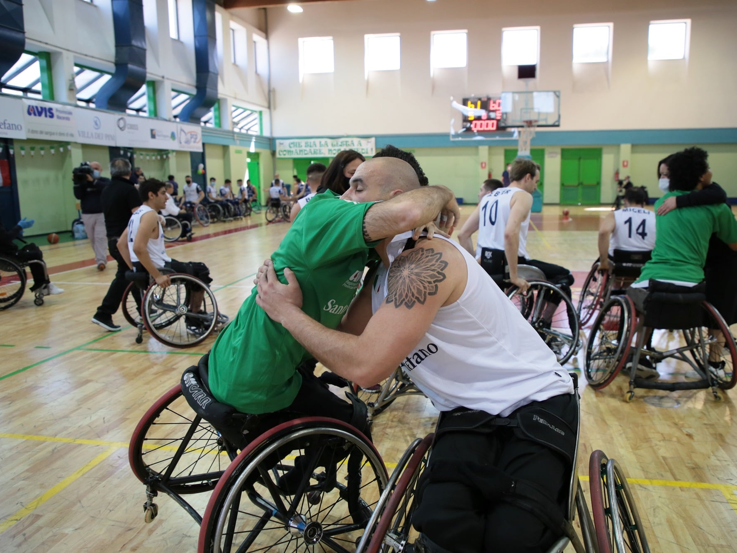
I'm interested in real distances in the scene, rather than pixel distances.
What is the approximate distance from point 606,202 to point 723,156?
4.50 metres

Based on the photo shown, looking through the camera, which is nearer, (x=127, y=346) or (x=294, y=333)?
(x=294, y=333)

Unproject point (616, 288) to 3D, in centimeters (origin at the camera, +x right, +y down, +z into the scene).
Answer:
(205, 10, 454)

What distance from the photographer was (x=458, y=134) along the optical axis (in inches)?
865

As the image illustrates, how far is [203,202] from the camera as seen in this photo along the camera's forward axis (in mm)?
17361

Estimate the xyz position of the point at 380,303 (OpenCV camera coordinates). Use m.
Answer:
(0.04, 0.08, 1.69)

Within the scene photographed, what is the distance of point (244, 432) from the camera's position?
1.79 metres

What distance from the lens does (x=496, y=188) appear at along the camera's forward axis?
518 cm

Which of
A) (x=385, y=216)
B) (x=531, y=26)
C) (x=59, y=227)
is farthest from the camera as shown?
(x=531, y=26)

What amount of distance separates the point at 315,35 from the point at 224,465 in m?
23.1

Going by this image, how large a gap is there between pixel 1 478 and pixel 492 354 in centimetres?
247

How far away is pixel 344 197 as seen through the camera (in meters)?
1.67

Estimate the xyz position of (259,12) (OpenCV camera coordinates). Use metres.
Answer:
(-4.42, -10.67, 22.58)

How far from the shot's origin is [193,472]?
8.61 ft

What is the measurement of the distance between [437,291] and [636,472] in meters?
1.78

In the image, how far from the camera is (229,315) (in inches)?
219

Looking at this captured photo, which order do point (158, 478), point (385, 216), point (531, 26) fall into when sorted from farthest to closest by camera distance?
1. point (531, 26)
2. point (158, 478)
3. point (385, 216)

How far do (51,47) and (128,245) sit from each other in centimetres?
1016

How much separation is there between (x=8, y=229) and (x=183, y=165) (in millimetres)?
6613

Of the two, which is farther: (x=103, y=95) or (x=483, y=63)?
(x=483, y=63)

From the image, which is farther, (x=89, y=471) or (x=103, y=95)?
(x=103, y=95)

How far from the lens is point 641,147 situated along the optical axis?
21.6 m

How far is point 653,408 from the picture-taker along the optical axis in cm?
329
